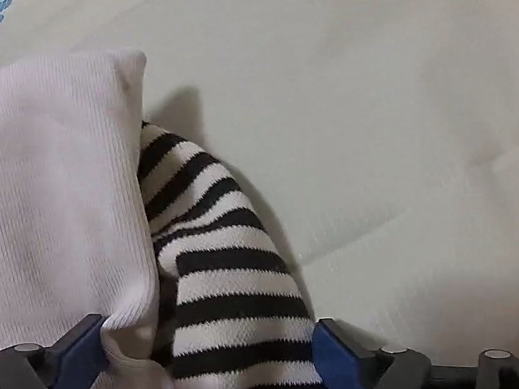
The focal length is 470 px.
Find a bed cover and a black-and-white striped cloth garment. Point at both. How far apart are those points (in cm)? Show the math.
Bed cover: at (434, 20), depth ≈ 19.1 cm
Black-and-white striped cloth garment: at (233, 343), depth ≈ 14.2 cm
Gap across the image ≈ 16.6 cm
Depth gap = 19.1 - 14.2 = 4.9 cm
Total distance = √(gap across the image² + depth gap²) = √(16.6² + 4.9²) = 17.3 cm
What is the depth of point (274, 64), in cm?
21.5
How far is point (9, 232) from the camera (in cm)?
16.4
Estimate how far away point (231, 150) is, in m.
0.21
